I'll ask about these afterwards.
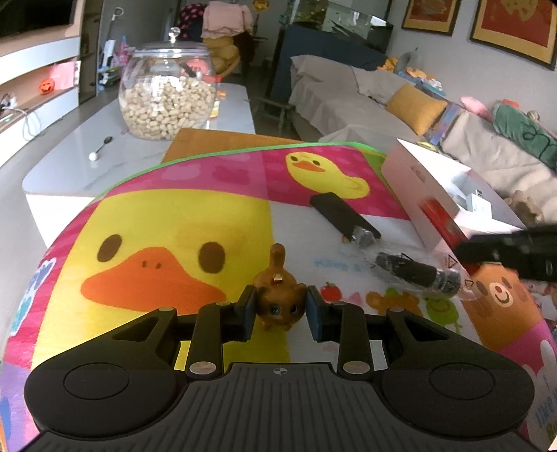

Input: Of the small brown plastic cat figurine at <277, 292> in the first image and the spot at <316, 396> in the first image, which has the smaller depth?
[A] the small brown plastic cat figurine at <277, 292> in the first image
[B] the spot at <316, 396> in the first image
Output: B
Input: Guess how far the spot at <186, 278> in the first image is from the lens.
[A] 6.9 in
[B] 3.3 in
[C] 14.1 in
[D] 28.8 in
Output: A
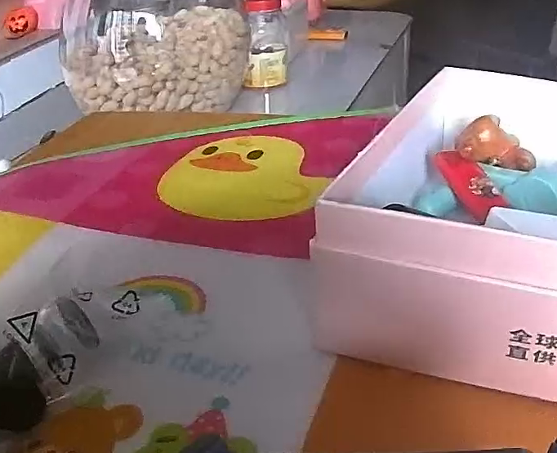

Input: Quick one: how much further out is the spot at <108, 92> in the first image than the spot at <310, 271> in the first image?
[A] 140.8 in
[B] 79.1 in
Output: B
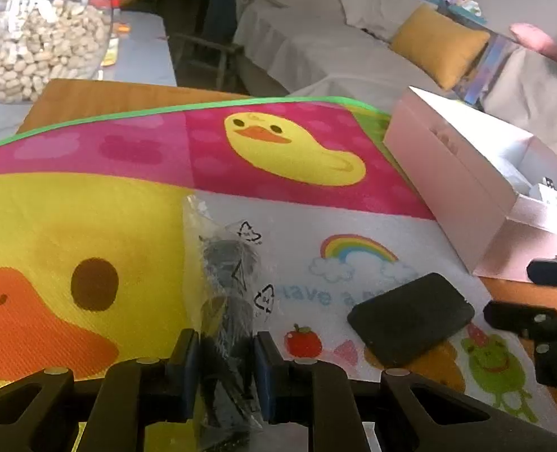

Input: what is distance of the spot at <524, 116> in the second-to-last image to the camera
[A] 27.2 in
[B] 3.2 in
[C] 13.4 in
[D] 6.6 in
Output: C
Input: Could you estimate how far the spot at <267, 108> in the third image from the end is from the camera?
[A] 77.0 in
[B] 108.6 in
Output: A
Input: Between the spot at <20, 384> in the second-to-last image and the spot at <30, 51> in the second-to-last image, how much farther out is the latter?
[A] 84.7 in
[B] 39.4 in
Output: A
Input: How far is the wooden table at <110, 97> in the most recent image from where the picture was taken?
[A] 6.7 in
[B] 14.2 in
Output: B
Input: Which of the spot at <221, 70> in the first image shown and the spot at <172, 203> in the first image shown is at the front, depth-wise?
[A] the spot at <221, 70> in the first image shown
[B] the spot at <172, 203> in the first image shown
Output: B
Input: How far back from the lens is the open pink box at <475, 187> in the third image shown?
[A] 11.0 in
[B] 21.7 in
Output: A
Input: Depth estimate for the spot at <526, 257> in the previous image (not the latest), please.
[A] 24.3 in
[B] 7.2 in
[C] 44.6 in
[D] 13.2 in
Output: B
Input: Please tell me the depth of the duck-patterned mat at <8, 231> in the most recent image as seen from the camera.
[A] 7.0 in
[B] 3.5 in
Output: A
